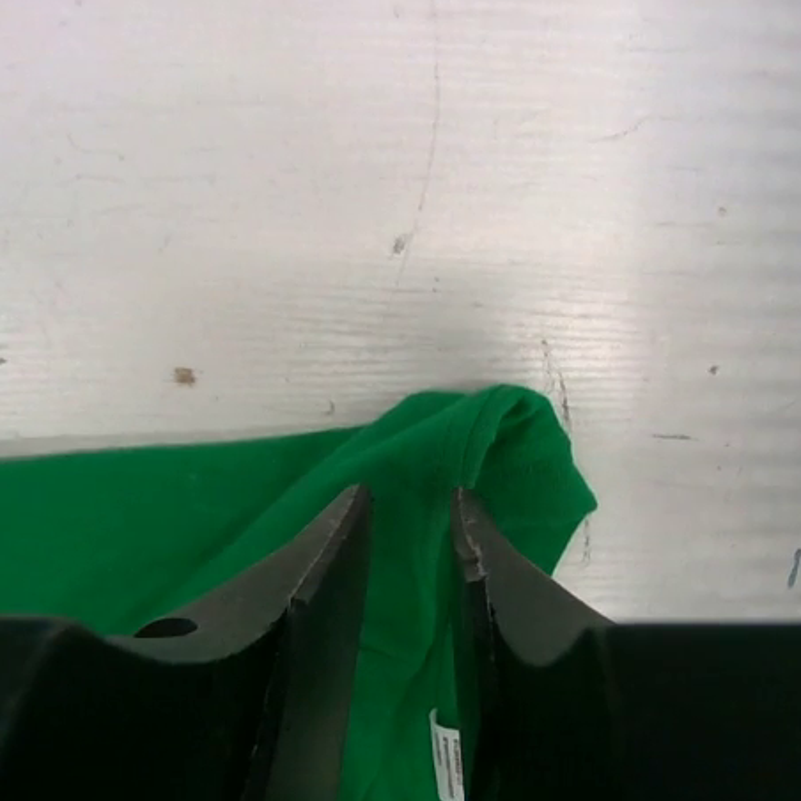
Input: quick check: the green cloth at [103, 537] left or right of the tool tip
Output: My answer: left.
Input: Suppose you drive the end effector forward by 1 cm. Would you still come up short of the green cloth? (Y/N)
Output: Y.
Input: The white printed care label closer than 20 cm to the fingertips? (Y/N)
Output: Y.
